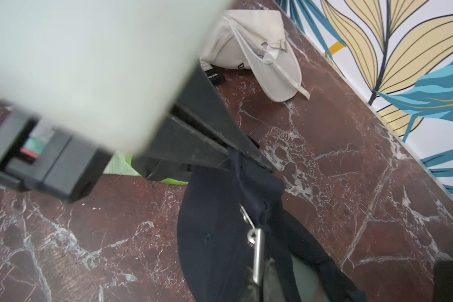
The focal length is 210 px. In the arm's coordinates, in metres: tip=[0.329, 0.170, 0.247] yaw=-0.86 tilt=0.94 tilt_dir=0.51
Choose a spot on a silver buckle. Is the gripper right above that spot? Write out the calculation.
Silver buckle: at (257, 250)
Spot straight below the gripper: (214, 268)
Gap right in the image ~ -0.005 m (measured in the arm's xy plane; from this camera angle, the point appears right of the landing spot)
Gap up in the image ~ 0.010 m
Image right, in the arm's axes = (cos(yaw), sin(yaw)) = (cos(-0.86), sin(-0.86)) = (0.652, -0.758)
Image up, in the arm's axes = (-sin(yaw), cos(yaw)) = (0.758, 0.652)
Move = gap right * image right + gap up * image up = -0.005 * (0.652, -0.758) + 0.010 * (0.758, 0.652) = (0.004, 0.010) m
New position = tip + move = (0.329, 0.170) + (0.004, 0.010) = (0.333, 0.180) m
Distance to move = sqrt(0.004**2 + 0.010**2) = 0.011 m
Lined up (within 0.02 m)? 0.011 < 0.02, so yes
